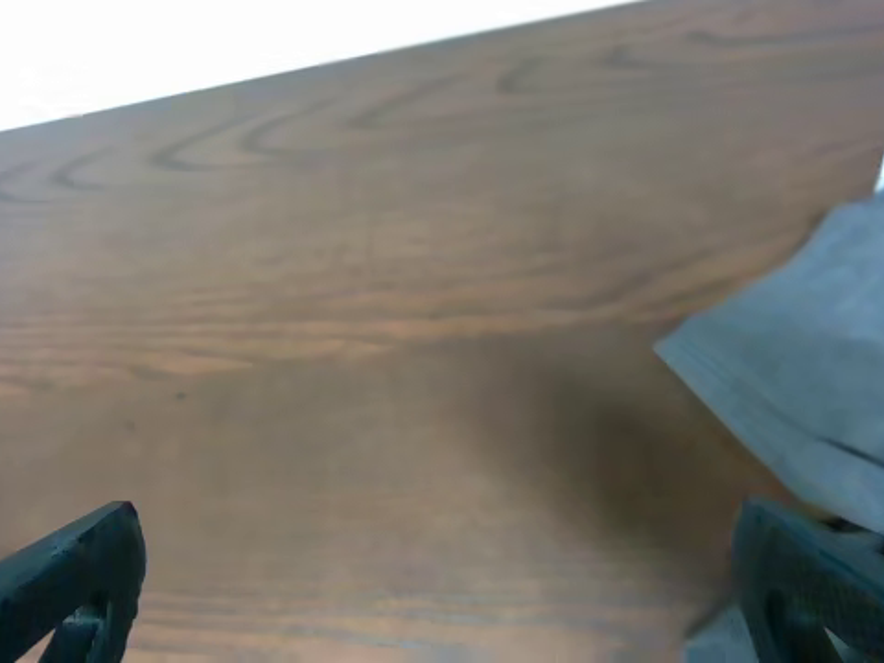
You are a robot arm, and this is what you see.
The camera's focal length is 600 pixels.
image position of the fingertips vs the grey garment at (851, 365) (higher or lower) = lower
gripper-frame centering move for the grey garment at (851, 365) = right 217 mm; down 74 mm
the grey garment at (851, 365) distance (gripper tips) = 306 mm
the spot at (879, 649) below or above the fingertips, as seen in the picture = below
